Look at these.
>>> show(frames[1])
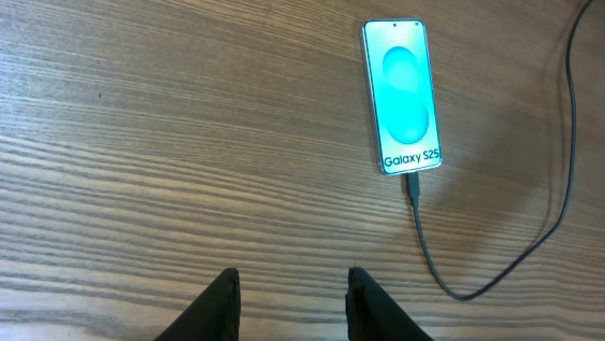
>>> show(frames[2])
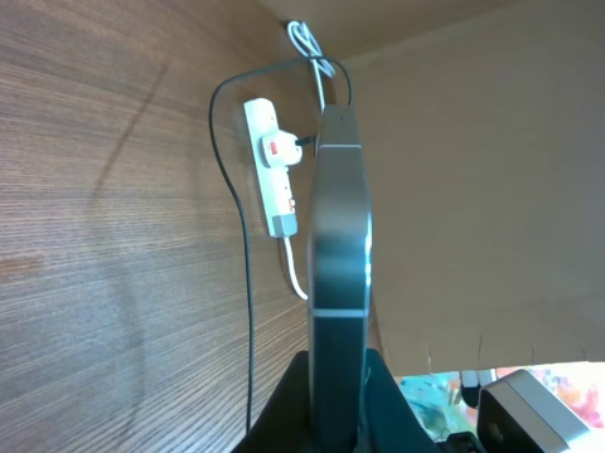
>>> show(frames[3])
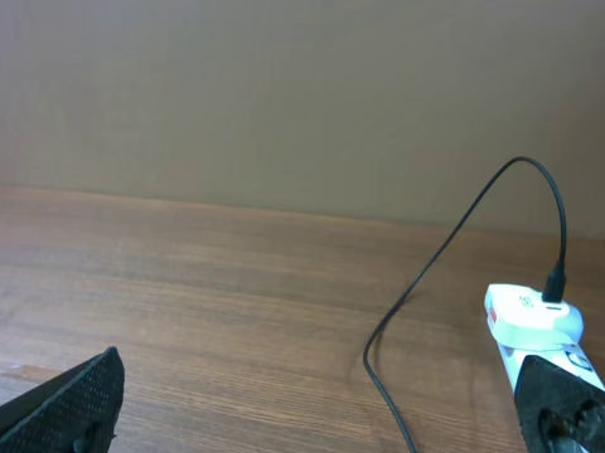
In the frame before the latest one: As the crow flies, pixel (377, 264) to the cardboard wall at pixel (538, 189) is 40 cm.
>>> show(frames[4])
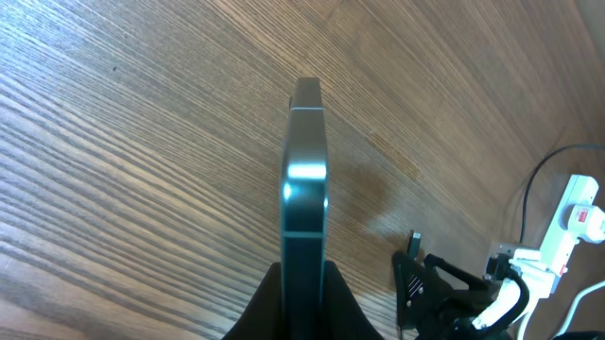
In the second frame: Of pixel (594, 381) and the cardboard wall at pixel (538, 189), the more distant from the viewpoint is pixel (594, 381).
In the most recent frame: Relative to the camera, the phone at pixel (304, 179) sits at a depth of 6 cm.
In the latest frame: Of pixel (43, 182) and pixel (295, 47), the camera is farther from pixel (295, 47).
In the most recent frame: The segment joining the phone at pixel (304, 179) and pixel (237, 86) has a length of 22 cm.
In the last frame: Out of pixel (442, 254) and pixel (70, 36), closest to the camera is pixel (70, 36).
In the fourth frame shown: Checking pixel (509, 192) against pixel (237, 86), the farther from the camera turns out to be pixel (509, 192).
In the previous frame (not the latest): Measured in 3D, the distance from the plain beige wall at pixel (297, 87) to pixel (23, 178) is 54 cm.
